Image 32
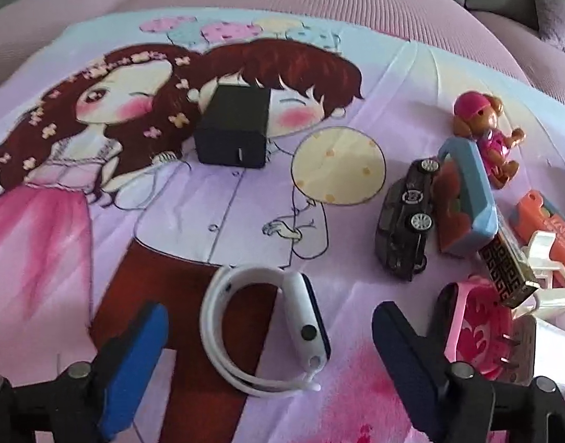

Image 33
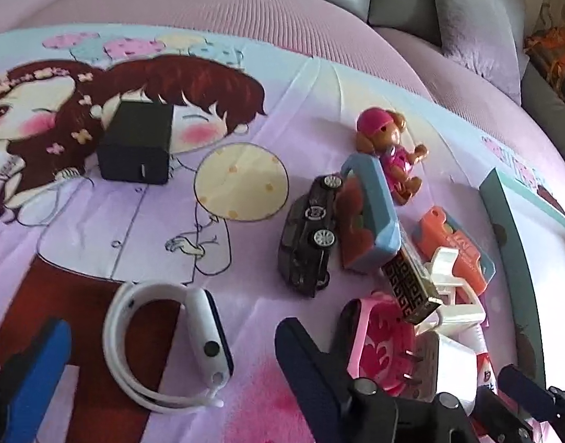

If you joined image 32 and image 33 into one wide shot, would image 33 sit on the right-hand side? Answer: Yes.
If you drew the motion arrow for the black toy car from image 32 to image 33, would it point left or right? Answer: Left.
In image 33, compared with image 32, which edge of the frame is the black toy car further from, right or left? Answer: Right.
